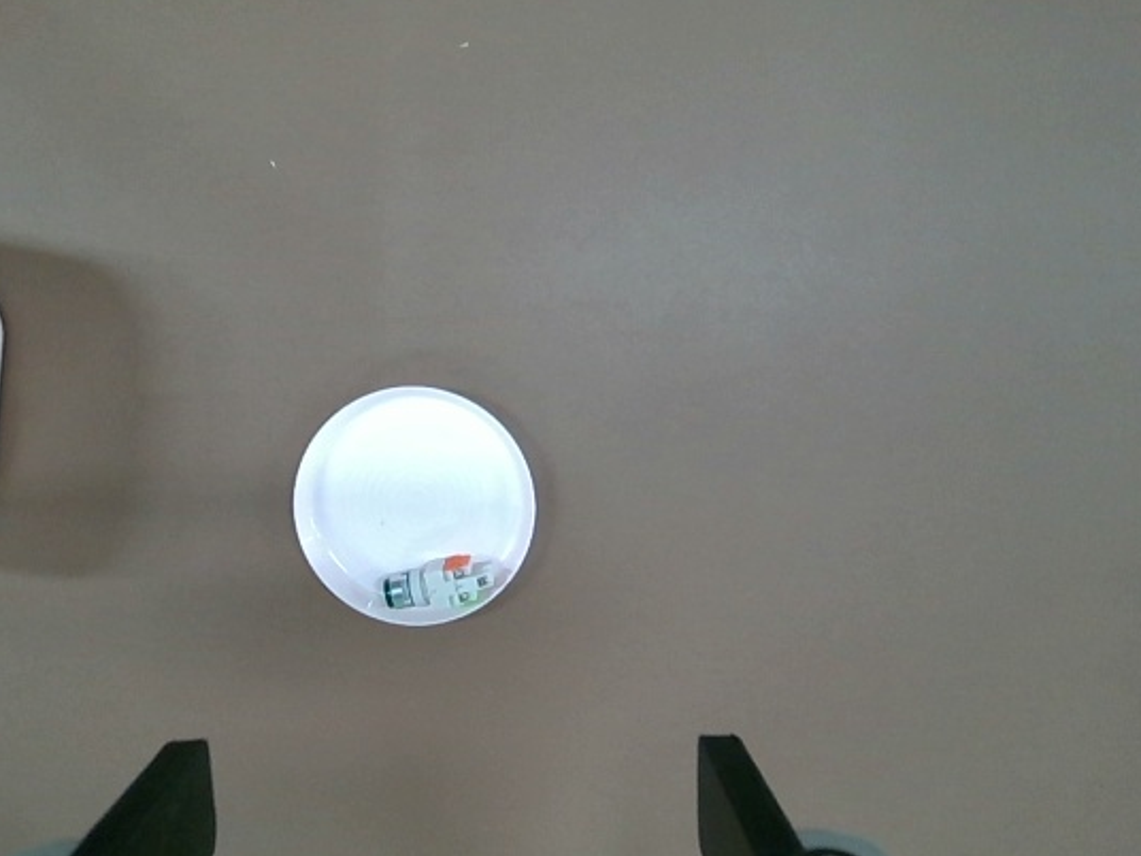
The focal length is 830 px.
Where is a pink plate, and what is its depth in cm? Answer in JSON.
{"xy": [411, 503], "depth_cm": 63.7}
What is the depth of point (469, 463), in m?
0.632
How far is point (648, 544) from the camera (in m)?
0.643
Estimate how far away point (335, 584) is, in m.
0.635
